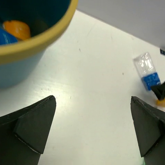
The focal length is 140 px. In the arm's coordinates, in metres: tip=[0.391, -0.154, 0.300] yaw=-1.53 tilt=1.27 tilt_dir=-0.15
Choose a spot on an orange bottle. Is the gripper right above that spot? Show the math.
Orange bottle: at (17, 29)
Going straight down, the gripper lands at: (42, 117)
Error right in the image ≈ -0.100 m
Error up in the image ≈ 0.194 m
Image right, in the arm's axes = (cos(yaw), sin(yaw)) = (cos(-1.53), sin(-1.53)) = (0.041, -0.999)
Image up, in the arm's axes = (-sin(yaw), cos(yaw)) = (0.999, 0.041)
Move = error right × image right + error up × image up = -0.100 × (0.041, -0.999) + 0.194 × (0.999, 0.041) = (0.190, 0.108) m
Target = tip + move = (0.391, -0.154) + (0.190, 0.108) = (0.581, -0.046) m
Length of the move = √(0.190² + 0.108²) = 0.219 m
Lined up (within 0.02 m)? 0.219 ≥ 0.02, so no
